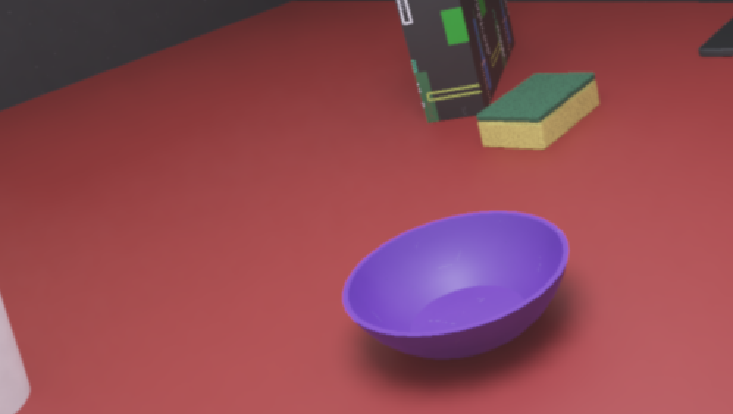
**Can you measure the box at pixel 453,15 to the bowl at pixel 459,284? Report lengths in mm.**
roughly 333 millimeters

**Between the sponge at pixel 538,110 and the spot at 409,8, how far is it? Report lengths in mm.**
roughly 172 millimeters

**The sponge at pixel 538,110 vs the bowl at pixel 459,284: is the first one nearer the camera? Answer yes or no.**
no

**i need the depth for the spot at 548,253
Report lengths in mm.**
roughly 474 millimeters

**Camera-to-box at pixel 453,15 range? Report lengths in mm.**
roughly 758 millimeters

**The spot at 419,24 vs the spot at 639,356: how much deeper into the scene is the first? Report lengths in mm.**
roughly 361 millimeters

